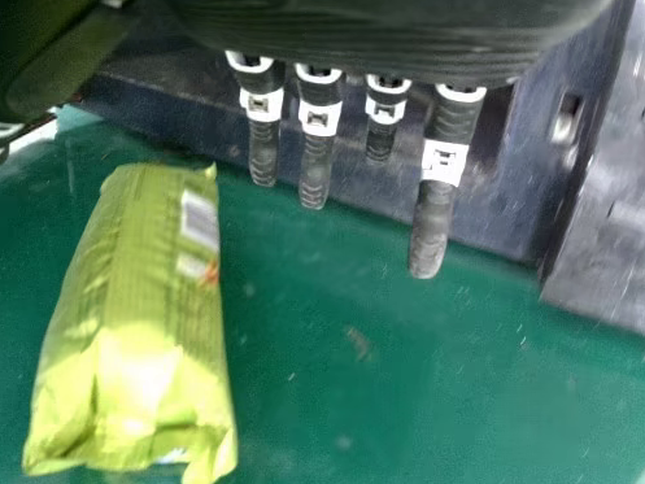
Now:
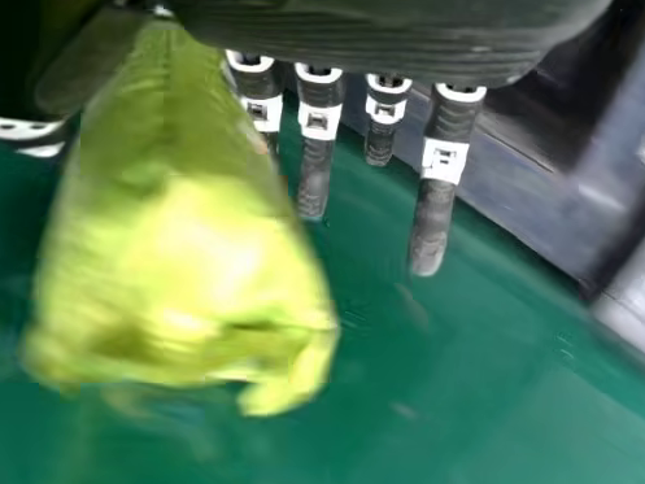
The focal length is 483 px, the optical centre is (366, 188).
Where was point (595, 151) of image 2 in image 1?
[506, 149]
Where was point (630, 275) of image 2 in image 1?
[568, 252]
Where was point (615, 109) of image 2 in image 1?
[513, 107]
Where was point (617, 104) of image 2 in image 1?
[513, 103]
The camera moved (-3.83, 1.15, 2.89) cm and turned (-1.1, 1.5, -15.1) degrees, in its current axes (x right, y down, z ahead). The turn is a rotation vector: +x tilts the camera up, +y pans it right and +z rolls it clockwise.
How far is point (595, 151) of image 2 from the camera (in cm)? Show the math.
Same point in image 1: (506, 149)
Lens distortion: too large to triangulate
Depth by eye ≈ 21.3 cm
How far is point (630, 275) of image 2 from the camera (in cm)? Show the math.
Same point in image 1: (568, 252)
Lens distortion: too large to triangulate
Depth by eye ≈ 20.0 cm
